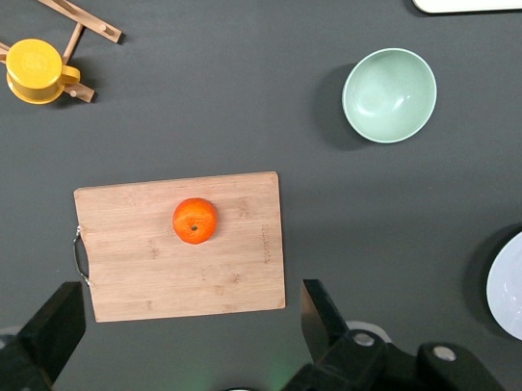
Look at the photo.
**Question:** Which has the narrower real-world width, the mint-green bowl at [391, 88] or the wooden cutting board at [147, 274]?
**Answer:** mint-green bowl

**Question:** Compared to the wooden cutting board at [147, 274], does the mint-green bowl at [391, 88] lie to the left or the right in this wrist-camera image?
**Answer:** right

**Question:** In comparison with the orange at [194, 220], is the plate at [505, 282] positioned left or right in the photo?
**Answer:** right

